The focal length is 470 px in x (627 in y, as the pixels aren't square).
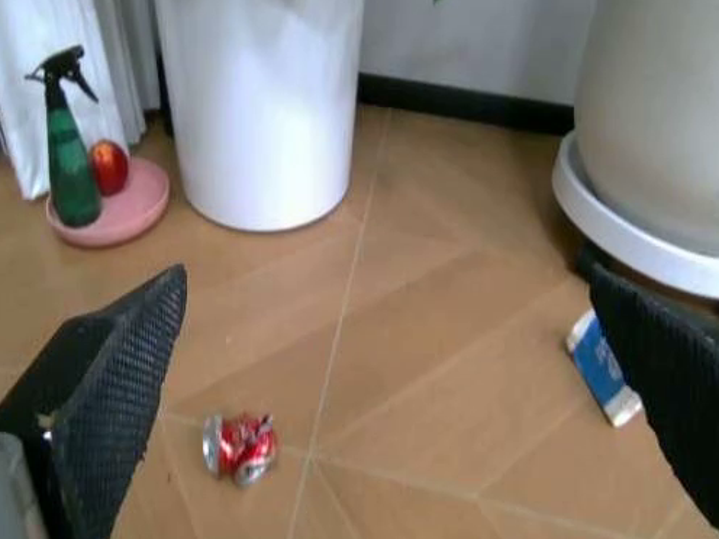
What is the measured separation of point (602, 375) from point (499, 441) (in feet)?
0.552

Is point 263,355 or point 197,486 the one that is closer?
point 197,486

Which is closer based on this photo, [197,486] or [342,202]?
[197,486]

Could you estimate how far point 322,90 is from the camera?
2.521 ft

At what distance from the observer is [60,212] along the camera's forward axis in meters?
0.794

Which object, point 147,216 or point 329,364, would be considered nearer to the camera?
point 329,364

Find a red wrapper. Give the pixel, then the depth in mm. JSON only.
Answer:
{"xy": [239, 448], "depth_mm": 515}

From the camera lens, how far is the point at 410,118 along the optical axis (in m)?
1.200

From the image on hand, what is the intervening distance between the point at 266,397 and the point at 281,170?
31.2cm

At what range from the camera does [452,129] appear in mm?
1177

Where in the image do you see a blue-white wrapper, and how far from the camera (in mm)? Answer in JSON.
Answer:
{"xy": [597, 364], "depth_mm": 661}

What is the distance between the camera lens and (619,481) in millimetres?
586

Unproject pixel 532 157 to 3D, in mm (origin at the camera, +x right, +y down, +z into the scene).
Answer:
(405, -197, 1111)

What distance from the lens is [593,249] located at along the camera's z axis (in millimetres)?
843

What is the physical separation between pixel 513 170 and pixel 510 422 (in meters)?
0.565

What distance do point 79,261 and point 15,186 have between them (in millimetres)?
270

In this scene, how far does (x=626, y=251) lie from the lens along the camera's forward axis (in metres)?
0.754

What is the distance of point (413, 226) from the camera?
0.899m

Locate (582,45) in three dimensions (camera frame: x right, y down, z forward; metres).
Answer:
(0.516, -0.390, 1.103)
